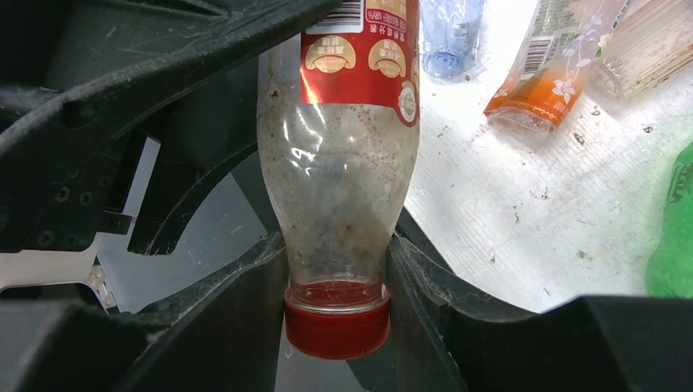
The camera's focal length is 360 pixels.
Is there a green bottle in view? Yes.
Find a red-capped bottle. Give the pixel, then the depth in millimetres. column 339, row 180, 111 mm
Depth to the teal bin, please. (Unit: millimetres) Not in frame.
